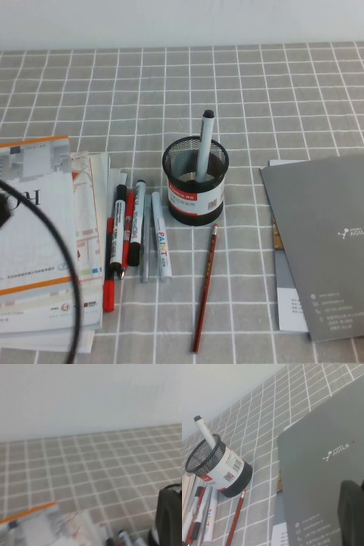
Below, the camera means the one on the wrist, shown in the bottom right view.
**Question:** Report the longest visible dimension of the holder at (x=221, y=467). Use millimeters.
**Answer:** About 118mm.

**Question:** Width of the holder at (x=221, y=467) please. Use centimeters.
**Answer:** About 7.0cm.

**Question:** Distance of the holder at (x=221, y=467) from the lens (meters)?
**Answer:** About 0.393m.

